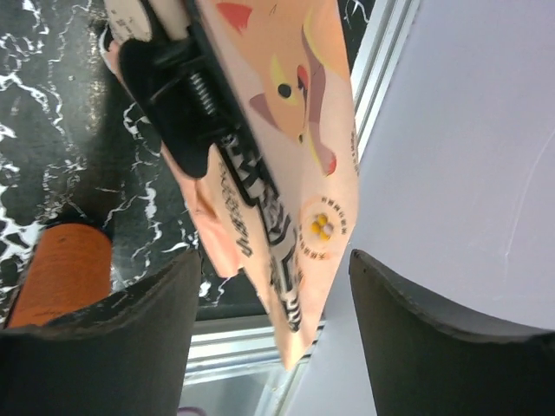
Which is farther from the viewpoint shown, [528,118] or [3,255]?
[3,255]

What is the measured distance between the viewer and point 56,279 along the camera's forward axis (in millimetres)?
212

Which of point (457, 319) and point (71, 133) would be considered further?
point (71, 133)

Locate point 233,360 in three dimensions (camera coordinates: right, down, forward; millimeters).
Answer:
(-61, 194, 440)

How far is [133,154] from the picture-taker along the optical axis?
26.1cm

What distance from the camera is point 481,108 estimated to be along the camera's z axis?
0.862 ft

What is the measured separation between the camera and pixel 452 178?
28.7 cm

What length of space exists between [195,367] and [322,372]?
17.5cm

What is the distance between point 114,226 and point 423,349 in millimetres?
275

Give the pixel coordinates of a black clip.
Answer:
[173, 96]

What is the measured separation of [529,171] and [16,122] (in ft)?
1.147

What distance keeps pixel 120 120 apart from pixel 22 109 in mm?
58

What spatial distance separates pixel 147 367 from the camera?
0.085 metres

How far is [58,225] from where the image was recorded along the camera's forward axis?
0.257 m

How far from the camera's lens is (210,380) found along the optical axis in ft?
1.458

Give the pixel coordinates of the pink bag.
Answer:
(295, 139)

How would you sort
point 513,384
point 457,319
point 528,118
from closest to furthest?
1. point 513,384
2. point 457,319
3. point 528,118

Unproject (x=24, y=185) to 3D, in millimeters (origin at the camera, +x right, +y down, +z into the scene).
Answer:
(-187, -19, 245)

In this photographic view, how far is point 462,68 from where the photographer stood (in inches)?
10.84
